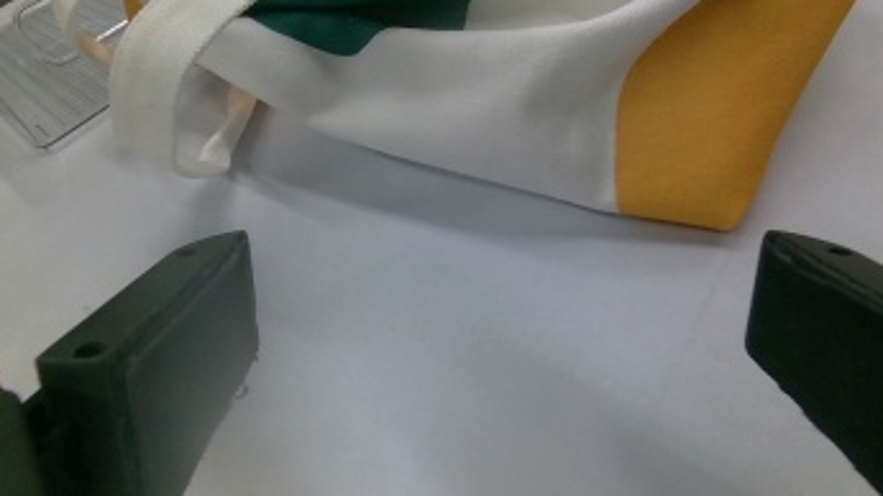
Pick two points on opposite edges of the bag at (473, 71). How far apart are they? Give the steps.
Actual size: about 19.9 cm
Endpoints: (113, 71), (812, 71)
Apparent size = 812 - 113 = 699 px
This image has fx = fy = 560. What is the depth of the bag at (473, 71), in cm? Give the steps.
Distance from the camera = focal length * actual size / apparent size = 560 * 19.9 / 699 = 15.9 cm
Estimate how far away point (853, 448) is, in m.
0.07
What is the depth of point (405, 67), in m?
0.18
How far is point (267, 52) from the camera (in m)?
0.20
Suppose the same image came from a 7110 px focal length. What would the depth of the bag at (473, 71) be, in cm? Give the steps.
Distance from the camera = focal length * actual size / apparent size = 7110 * 19.9 / 699 = 202.4 cm
